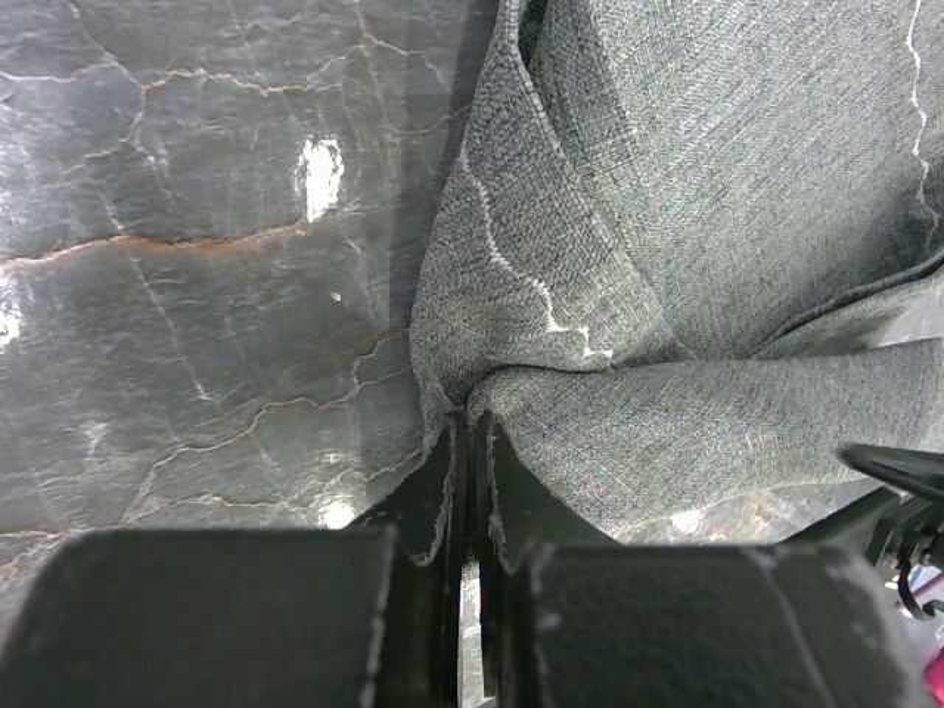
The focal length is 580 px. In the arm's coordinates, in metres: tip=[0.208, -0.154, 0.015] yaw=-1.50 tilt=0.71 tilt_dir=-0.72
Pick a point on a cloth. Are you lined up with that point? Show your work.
Cloth: at (686, 229)
Spot straight below the gripper: (456, 414)
Offset right in the picture ≈ 0.080 m
Offset up in the picture ≈ 0.041 m
Picture right, in the arm's axes = (cos(yaw), sin(yaw)) = (cos(-1.50), sin(-1.50)) = (0.071, -0.997)
Picture up, in the arm's axes = (-sin(yaw), cos(yaw)) = (0.997, 0.071)
Move = offset right × picture right + offset up × picture up = 0.080 × (0.071, -0.997) + 0.041 × (0.997, 0.071) = (0.047, -0.077) m
New position = tip + move = (0.208, -0.154) + (0.047, -0.077) = (0.255, -0.231) m
Length of the move = √(0.047² + (-0.077)²) = 0.090 m
Lined up (within 0.02 m)? 0.090 ≥ 0.02, so no
